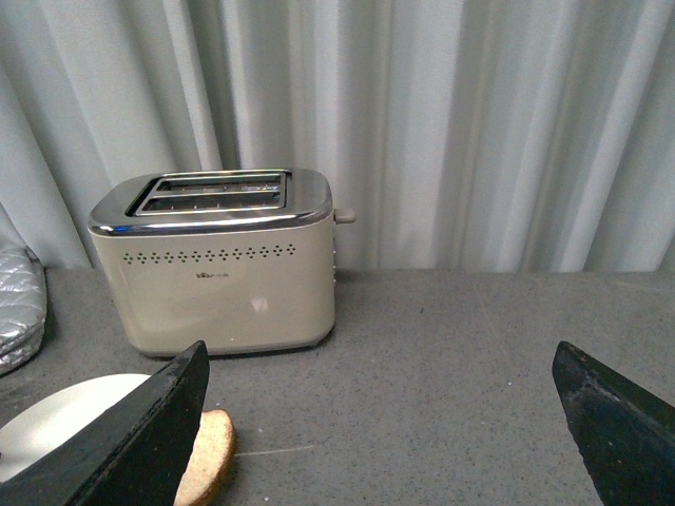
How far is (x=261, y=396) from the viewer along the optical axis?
0.449m

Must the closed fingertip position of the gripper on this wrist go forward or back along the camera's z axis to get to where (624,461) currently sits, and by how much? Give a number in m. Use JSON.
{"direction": "back", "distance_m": 0.023}

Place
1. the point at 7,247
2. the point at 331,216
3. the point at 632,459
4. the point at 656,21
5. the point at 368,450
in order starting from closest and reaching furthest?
the point at 632,459, the point at 368,450, the point at 331,216, the point at 656,21, the point at 7,247

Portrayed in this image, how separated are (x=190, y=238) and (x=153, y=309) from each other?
0.328 ft

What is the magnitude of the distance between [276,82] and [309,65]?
0.050 meters

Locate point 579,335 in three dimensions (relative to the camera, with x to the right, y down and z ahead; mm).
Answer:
(305, 98, 526)

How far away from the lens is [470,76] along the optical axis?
0.547 m

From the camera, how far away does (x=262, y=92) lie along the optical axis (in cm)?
55.7

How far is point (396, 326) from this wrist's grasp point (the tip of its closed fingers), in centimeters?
45.7

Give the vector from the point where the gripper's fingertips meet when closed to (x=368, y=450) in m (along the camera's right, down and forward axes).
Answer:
(0.021, 0.158, 0.291)

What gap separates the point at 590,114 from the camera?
56.6 cm

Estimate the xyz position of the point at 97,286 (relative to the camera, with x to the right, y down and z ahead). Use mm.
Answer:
(-365, 43, 633)

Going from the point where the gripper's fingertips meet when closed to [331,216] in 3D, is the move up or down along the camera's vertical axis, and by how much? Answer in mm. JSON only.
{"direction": "up", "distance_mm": 66}

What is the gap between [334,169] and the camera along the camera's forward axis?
0.597 metres

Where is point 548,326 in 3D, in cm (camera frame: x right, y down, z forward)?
(27.4, 8.9, 54.3)

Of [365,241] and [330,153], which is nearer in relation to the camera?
[330,153]

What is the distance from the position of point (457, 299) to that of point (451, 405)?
19.4 centimetres

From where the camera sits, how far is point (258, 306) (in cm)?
45.4

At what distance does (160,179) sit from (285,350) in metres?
0.254

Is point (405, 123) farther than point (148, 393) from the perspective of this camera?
Yes

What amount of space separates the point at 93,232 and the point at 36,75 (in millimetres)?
326

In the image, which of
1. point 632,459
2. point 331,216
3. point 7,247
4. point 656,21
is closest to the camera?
point 632,459

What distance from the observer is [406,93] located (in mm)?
567

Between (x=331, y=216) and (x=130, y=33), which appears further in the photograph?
(x=130, y=33)

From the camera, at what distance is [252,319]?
1.520 ft

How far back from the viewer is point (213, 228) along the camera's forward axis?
15.91 inches

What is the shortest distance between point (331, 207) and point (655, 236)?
521mm
